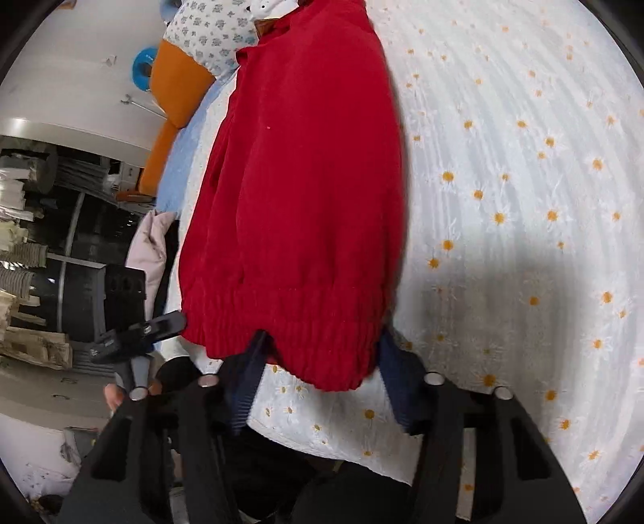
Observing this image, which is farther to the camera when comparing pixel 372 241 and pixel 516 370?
pixel 372 241

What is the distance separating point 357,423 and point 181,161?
3.414 feet

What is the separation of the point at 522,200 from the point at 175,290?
62.4cm

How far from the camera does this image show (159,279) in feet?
1.727

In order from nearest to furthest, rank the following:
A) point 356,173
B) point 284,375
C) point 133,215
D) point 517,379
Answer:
1. point 517,379
2. point 356,173
3. point 284,375
4. point 133,215

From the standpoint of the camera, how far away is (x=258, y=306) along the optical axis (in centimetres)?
14.4

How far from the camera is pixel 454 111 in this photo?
0.358ft

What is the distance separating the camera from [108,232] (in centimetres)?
207.0

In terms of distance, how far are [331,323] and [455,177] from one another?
0.097 m

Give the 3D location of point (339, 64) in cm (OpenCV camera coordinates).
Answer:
(1.4, -15.2, 13.9)

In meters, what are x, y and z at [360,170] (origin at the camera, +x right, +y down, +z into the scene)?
(0.020, -0.050, 0.121)

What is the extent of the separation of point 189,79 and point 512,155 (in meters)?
1.263

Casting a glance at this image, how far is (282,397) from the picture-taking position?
0.534ft

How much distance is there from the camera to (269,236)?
5.49 inches

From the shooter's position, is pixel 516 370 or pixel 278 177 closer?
pixel 516 370

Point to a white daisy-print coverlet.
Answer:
[523, 161]

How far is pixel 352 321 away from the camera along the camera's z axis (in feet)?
0.365

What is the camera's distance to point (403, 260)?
12.4 cm
